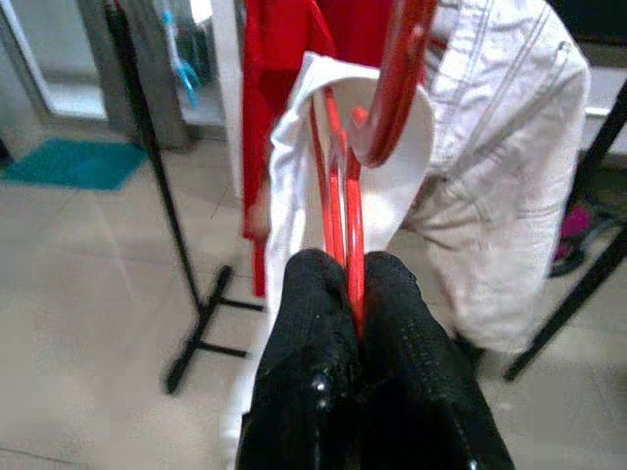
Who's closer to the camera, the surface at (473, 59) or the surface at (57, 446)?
The surface at (473, 59).
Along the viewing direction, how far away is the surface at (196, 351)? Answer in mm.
935 millimeters.
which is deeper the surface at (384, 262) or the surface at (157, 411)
The surface at (157, 411).
